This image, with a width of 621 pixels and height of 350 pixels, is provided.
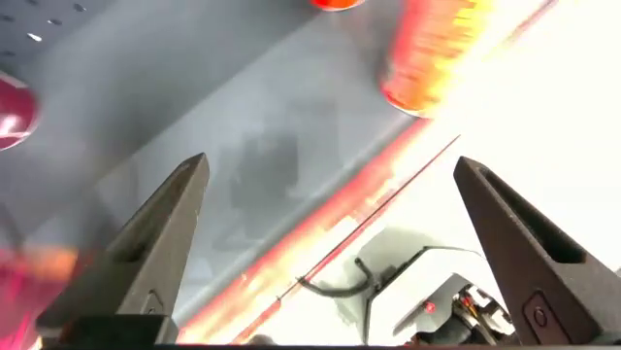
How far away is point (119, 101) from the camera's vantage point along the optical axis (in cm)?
32.5

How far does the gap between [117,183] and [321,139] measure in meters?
0.194

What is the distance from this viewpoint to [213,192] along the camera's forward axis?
292 mm

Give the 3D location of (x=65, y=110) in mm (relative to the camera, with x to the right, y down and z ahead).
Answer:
(-247, -71, 325)

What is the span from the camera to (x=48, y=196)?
0.296 metres

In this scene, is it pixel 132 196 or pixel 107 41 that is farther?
pixel 107 41

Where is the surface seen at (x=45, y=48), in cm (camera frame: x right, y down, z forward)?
(-28.0, -14.0, 34.2)

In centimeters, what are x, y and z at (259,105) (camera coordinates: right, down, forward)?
(-4.9, -7.3, 31.8)

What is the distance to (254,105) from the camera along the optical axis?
318 millimetres

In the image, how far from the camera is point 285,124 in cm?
31.0

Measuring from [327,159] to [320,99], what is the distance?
0.063 m

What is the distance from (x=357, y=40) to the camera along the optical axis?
1.032 feet

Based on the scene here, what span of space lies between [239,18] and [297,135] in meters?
0.147

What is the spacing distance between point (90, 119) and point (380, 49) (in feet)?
0.967

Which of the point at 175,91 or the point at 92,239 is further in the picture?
the point at 175,91

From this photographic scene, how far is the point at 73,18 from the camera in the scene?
13.63 inches

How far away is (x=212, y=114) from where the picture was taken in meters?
0.317

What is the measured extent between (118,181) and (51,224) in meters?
0.065

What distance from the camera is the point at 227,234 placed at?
0.266 meters

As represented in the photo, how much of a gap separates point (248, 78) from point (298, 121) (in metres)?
0.070

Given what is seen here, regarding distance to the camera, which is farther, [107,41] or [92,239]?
[107,41]
